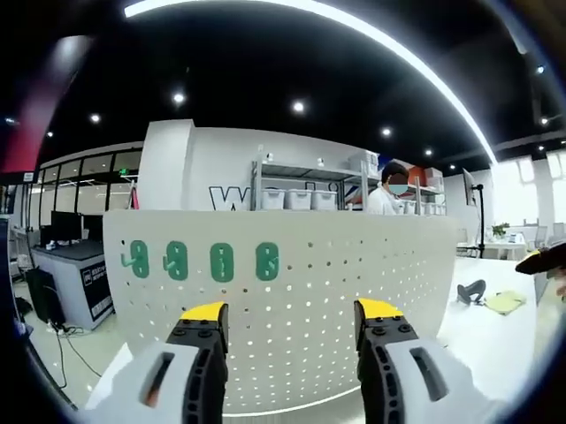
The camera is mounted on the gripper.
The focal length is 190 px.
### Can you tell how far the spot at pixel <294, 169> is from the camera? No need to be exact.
2.3 meters

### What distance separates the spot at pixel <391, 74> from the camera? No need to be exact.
1.7 meters

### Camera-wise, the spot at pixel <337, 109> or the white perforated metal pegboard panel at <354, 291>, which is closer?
the white perforated metal pegboard panel at <354, 291>

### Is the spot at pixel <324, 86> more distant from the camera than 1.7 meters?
yes

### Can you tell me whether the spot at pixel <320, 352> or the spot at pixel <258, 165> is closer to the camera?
the spot at pixel <320, 352>

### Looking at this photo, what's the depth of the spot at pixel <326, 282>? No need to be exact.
0.2 meters

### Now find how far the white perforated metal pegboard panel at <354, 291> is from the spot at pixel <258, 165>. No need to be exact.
1.9 meters

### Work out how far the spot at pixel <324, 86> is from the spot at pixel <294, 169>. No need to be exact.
1.3 meters

